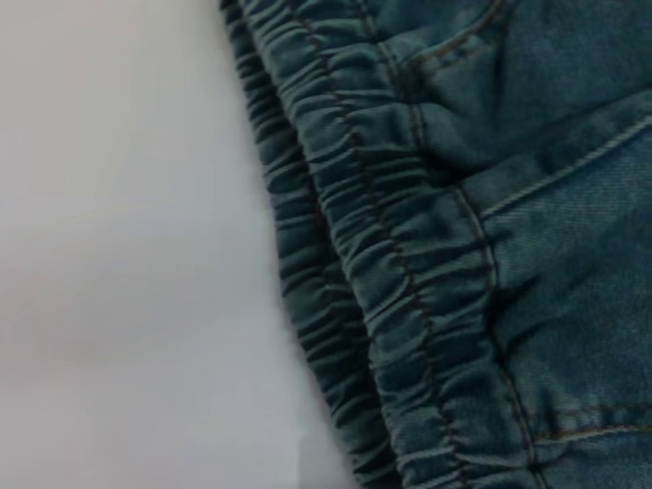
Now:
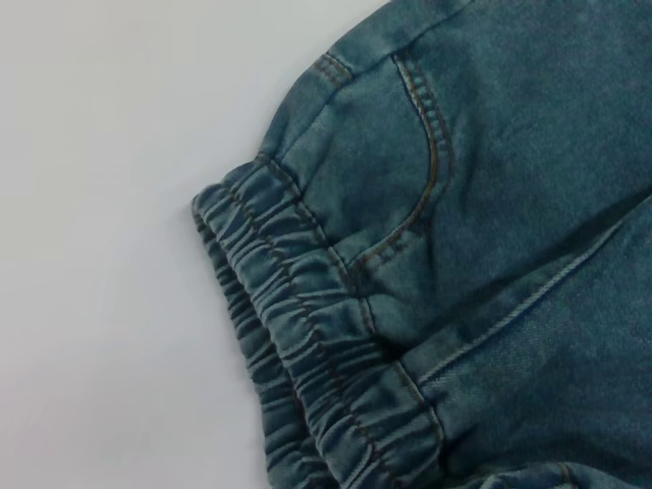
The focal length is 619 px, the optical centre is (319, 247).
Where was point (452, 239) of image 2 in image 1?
[529, 51]
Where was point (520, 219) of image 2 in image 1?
[611, 38]
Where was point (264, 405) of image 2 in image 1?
[279, 222]
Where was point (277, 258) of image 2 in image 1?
[315, 46]
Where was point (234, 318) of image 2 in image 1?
[254, 119]
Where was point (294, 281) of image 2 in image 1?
[333, 75]
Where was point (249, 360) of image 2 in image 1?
[267, 166]
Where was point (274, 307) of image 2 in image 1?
[306, 101]
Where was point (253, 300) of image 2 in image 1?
[280, 92]
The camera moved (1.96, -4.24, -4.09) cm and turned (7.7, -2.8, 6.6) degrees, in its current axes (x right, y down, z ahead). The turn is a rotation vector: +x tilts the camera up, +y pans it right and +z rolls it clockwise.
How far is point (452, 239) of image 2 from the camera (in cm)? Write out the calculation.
In image 1: (529, 51)
Lens distortion: small
Corrected for the turn = (529, 51) rotated by (-7.7, 2.8, -6.6) degrees = (536, 113)
Shift in y = 113 - 239 = -126 px
Pixels from centre = 113 - 247 = -134 px
Depth = (focal length · move down - pixels from centre · move ahead) / shift = (619 · (-4.24) - (-134) · (-4.09)) / (-126) = (-2624.56 - 548.06) / (-126) = -3172.62 / (-126) = 25.2 cm
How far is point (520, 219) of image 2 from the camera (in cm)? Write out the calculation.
In image 1: (611, 38)
Lens distortion: small
Corrected for the turn = (611, 38) rotated by (-7.7, 2.8, -6.6) degrees = (615, 90)
Shift in y = 90 - 219 = -129 px
Pixels from centre = 90 - 247 = -157 px
Depth = (focal length · move down - pixels from centre · move ahead) / shift = (619 · (-4.24) - (-157) · (-4.09)) / (-129) = (-2624.56 - 642.13) / (-129) = -3266.69 / (-129) = 25.3 cm
